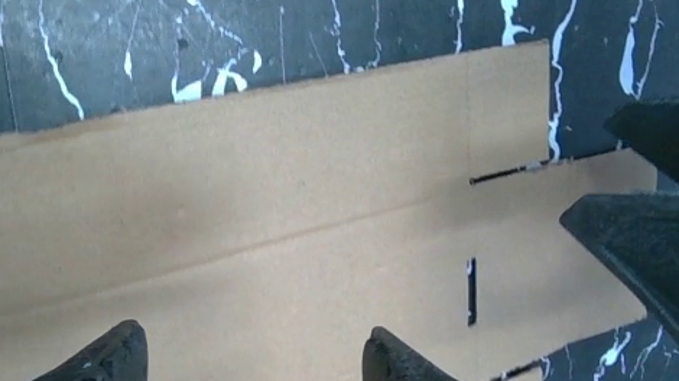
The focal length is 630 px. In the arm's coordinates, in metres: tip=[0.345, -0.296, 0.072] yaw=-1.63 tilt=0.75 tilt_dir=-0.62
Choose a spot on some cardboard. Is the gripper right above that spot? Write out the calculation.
Cardboard: pixel (253, 244)
Going straight down, the gripper lands at: (177, 278)
Offset right in the picture ~ 0.026 m
Offset up in the picture ~ 0.009 m
Picture right, in the arm's axes = (cos(yaw), sin(yaw)) = (cos(-1.63), sin(-1.63)) = (-0.059, -0.998)
Picture up, in the arm's axes = (-sin(yaw), cos(yaw)) = (0.998, -0.059)
Move = offset right * picture right + offset up * picture up = 0.026 * (-0.059, -0.998) + 0.009 * (0.998, -0.059) = (0.007, -0.026) m
Target = tip + move = (0.345, -0.296) + (0.007, -0.026) = (0.352, -0.322) m
Length of the move = sqrt(0.007**2 + (-0.026)**2) = 0.027 m
Lined up (within 0.02 m)? 0.027 >= 0.02, so no
